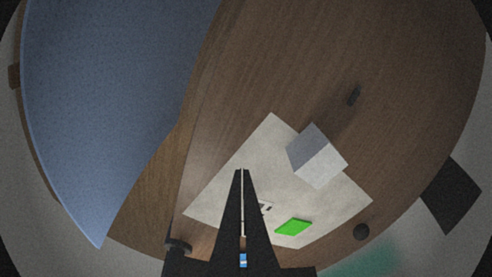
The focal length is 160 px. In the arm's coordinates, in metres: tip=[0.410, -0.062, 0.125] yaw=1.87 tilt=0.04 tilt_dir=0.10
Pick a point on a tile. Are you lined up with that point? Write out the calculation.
Tile: pixel (293, 226)
Where the gripper would land: (242, 109)
Gap right in the image ≈ 0.115 m
Gap up in the image ≈ -0.269 m
Image right, in the arm's axes = (cos(yaw), sin(yaw)) = (cos(1.87), sin(1.87)) = (-0.295, 0.956)
Image up, in the arm's axes = (-sin(yaw), cos(yaw)) = (-0.956, -0.295)
Move = gap right × image right + gap up × image up = 0.115 × (-0.295, 0.956) + (-0.269) × (-0.956, -0.295) = (0.223, 0.189) m
Goal = tip + move = (0.410, -0.062) + (0.223, 0.189) = (0.633, 0.127) m
Length of the move = √(0.223² + 0.189²) = 0.292 m
Lined up (within 0.02 m)? 0.292 ≥ 0.02, so no
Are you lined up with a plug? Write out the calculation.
Plug: pixel (354, 95)
Where the gripper would land: (242, 109)
Gap right in the image ≈ 0.148 m
Gap up in the image ≈ 0.028 m
Image right, in the arm's axes = (cos(yaw), sin(yaw)) = (cos(1.87), sin(1.87)) = (-0.295, 0.956)
Image up, in the arm's axes = (-sin(yaw), cos(yaw)) = (-0.956, -0.295)
Move = gap right × image right + gap up × image up = 0.148 × (-0.295, 0.956) + 0.028 × (-0.956, -0.295) = (-0.070, 0.133) m
Goal = tip + move = (0.410, -0.062) + (-0.070, 0.133) = (0.340, 0.071) m
Length of the move = √((-0.070)² + 0.133²) = 0.150 m
Lined up (within 0.02 m)? 0.150 ≥ 0.02, so no
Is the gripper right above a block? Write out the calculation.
Block: pixel (314, 157)
Where the gripper would land: (242, 109)
Gap right in the image ≈ 0.080 m
Gap up in the image ≈ -0.035 m
Image right, in the arm's axes = (cos(yaw), sin(yaw)) = (cos(1.87), sin(1.87)) = (-0.295, 0.956)
Image up, in the arm's axes = (-sin(yaw), cos(yaw)) = (-0.956, -0.295)
Move = gap right × image right + gap up × image up = 0.080 × (-0.295, 0.956) + (-0.035) × (-0.956, -0.295) = (0.010, 0.087) m
Goal = tip + move = (0.410, -0.062) + (0.010, 0.087) = (0.420, 0.025) m
Length of the move = √(0.010² + 0.087²) = 0.088 m
Lined up (within 0.02 m)? 0.088 ≥ 0.02, so no
